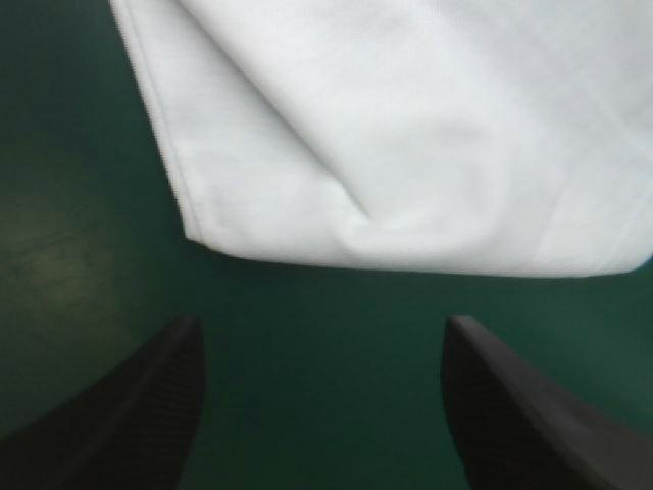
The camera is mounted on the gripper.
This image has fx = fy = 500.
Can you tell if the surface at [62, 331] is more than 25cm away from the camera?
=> no
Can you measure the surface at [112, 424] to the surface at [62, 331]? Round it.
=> 12cm
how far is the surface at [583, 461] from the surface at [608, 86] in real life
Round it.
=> 17cm
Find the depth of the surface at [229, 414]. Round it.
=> 19cm
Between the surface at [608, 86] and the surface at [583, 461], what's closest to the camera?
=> the surface at [583, 461]
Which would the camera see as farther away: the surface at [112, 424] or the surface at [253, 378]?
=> the surface at [253, 378]
